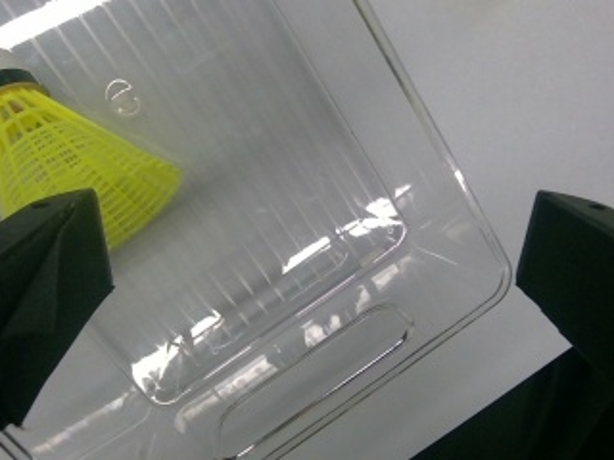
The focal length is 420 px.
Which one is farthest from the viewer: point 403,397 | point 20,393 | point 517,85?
point 403,397

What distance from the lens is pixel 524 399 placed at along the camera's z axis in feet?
0.823

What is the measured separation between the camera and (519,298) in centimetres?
23.3

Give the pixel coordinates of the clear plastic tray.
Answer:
(292, 250)

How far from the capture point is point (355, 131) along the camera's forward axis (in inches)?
7.69

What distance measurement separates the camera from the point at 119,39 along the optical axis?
0.168 m

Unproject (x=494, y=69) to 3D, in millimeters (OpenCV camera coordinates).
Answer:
(90, -77, 203)

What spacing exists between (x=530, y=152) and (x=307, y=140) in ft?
0.383

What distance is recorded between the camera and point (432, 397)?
0.235m

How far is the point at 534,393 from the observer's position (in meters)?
0.252

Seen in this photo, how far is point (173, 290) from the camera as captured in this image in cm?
19.4

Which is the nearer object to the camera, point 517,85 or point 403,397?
point 517,85

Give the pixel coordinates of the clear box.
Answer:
(425,173)

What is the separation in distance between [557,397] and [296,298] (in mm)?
182

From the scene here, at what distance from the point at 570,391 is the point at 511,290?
3.56 inches

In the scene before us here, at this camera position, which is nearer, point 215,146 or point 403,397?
point 215,146

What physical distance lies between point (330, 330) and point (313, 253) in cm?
4.2

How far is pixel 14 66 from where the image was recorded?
14.3 centimetres

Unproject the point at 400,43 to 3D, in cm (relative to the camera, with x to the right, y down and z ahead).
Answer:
(4.2, -8.6, 19.1)
